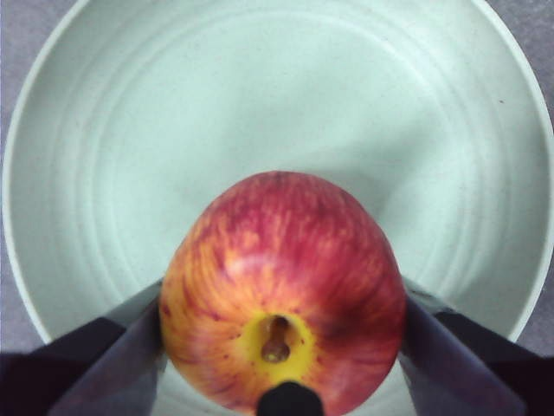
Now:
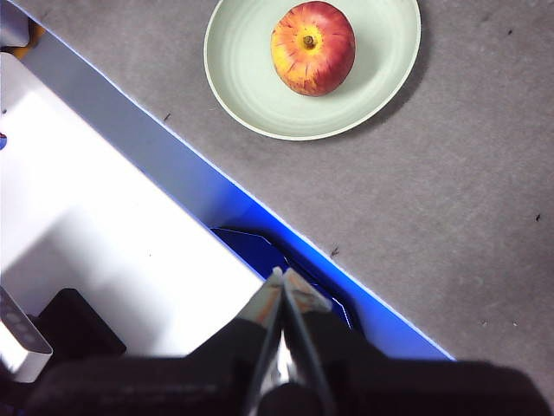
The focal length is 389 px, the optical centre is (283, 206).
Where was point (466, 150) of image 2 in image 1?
out of view
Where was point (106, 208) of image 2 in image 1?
out of view
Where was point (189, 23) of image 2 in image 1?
out of view
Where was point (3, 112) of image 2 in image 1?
out of view
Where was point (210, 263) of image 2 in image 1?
out of view
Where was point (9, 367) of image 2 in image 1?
out of view
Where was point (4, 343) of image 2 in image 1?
out of view
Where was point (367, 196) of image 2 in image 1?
out of view
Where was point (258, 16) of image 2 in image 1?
[145, 75]
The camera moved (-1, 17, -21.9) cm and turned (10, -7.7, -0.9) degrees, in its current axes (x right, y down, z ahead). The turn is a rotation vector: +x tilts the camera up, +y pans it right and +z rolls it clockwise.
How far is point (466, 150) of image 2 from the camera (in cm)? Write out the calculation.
Same point in image 1: out of view, so can't triangulate
Depth ≈ 33.5 cm
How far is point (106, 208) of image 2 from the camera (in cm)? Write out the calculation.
Same point in image 1: out of view, so can't triangulate
Depth ≈ 39.3 cm
